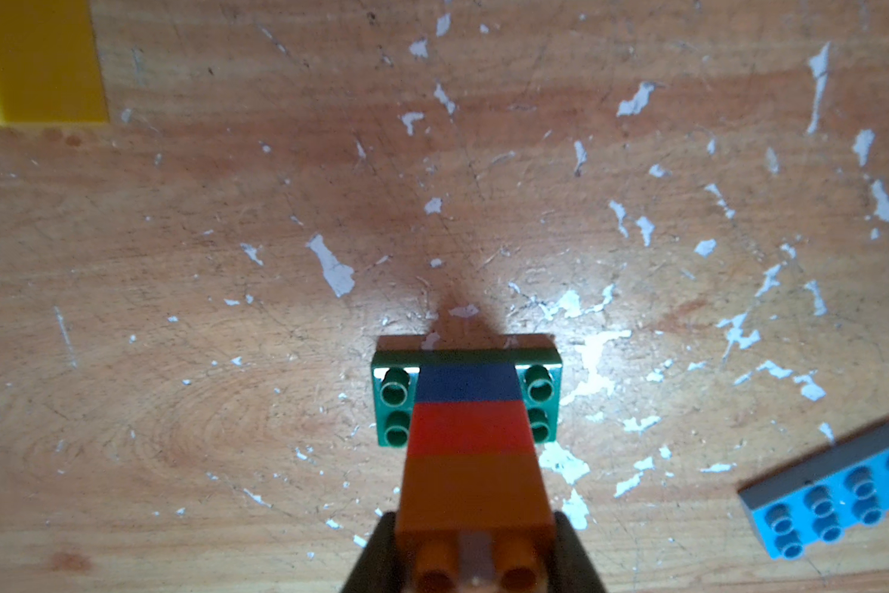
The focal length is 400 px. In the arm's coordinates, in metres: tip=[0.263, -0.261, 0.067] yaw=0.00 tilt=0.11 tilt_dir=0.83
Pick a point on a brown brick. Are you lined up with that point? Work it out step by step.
Brown brick: pixel (472, 494)
Where the gripper would land: (469, 530)
Offset right in the image: about 0.001 m
Offset up in the image: about 0.016 m
Image right, in the arm's axes = (cos(yaw), sin(yaw)) = (cos(0.00), sin(0.00)) = (1.000, 0.000)
Image up, in the arm's axes = (-sin(yaw), cos(yaw)) = (0.000, 1.000)
Move = offset right * image right + offset up * image up = 0.001 * (1.000, 0.000) + 0.016 * (0.000, 1.000) = (0.001, 0.016) m
New position = tip + move = (0.263, -0.261) + (0.001, 0.016) = (0.264, -0.245) m
Distance to move = sqrt(0.001^2 + 0.016^2) = 0.016 m
Lined up (within 0.02 m)? 0.016 < 0.02, so yes
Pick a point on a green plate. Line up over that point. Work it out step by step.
Green plate: pixel (393, 390)
Where the gripper would land: (469, 530)
Offset right in the image: about -0.022 m
Offset up in the image: about 0.006 m
Image right, in the arm's axes = (cos(yaw), sin(yaw)) = (cos(0.00), sin(0.00)) = (1.000, 0.000)
Image up, in the arm's axes = (-sin(yaw), cos(yaw)) = (0.000, 1.000)
Move = offset right * image right + offset up * image up = -0.022 * (1.000, 0.000) + 0.006 * (0.000, 1.000) = (-0.022, 0.006) m
New position = tip + move = (0.263, -0.261) + (-0.022, 0.006) = (0.241, -0.255) m
Distance to move = sqrt((-0.022)^2 + 0.006^2) = 0.023 m
Lined up already (within 0.02 m)? 0.023 >= 0.02, so no
